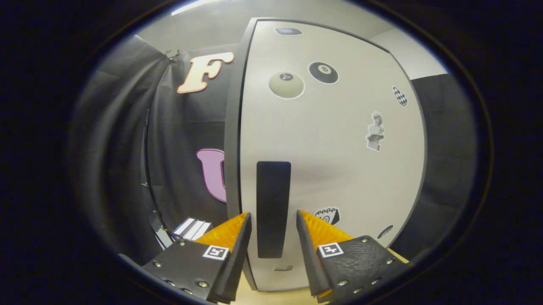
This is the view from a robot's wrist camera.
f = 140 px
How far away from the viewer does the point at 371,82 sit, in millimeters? Estimated at 165 mm.
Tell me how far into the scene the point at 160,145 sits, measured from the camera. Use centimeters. The depth is 55.8 cm.
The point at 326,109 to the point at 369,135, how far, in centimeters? Roughly 8.1 cm in a straight line.
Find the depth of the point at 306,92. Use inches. It's 6.3 in away.
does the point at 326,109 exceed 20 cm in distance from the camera no
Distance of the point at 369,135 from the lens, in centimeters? I'd estimate 16.8 cm.
